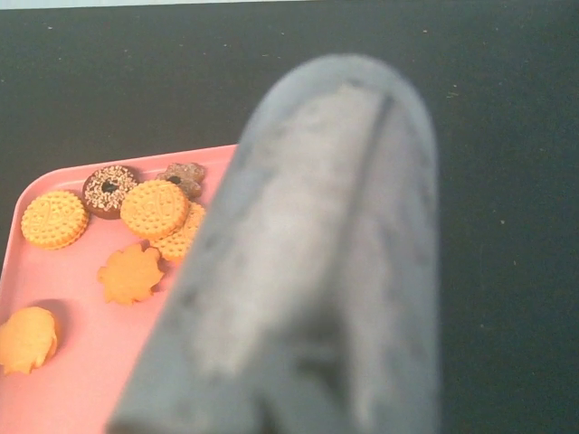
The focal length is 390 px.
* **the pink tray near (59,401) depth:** 22.8cm
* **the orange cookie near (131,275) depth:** 25.9cm
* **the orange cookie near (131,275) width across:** 3.6cm
